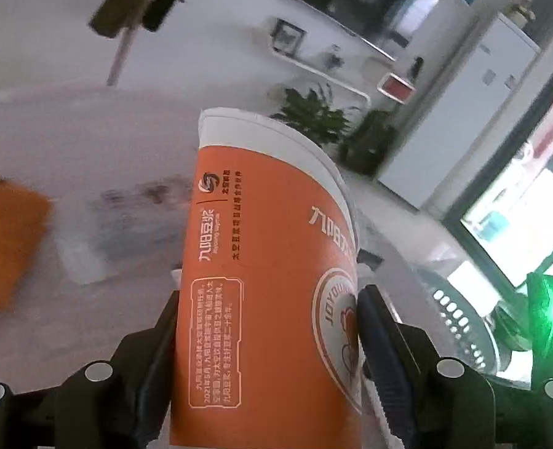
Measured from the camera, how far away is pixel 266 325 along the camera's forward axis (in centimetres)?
8.7

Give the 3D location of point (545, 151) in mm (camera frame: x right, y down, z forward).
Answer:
(2923, -746, 3285)

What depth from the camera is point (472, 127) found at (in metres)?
2.548

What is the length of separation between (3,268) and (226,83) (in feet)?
6.340

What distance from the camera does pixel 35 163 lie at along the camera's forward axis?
0.251 meters

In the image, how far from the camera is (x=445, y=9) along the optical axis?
2165 mm

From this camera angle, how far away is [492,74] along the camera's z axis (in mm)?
2308

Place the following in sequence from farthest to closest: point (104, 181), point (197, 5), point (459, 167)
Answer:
point (459, 167)
point (197, 5)
point (104, 181)

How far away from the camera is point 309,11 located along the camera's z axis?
1.812m

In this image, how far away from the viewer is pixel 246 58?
1876 millimetres

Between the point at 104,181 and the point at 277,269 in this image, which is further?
the point at 104,181

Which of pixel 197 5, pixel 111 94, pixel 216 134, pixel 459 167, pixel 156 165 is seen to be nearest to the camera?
pixel 216 134

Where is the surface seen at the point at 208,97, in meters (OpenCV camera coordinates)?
(-0.372, -0.687, 1.954)

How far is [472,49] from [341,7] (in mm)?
1178

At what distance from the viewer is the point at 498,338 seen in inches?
48.08

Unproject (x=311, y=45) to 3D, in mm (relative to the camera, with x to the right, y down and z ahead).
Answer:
(203, -1026, 1996)

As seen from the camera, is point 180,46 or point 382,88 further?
point 382,88

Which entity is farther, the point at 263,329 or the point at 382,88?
the point at 382,88

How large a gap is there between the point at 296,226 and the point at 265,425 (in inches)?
2.10

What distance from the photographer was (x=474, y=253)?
3.047 metres

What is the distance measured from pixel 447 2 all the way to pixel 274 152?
280.5 cm

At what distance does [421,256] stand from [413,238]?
0.189 meters
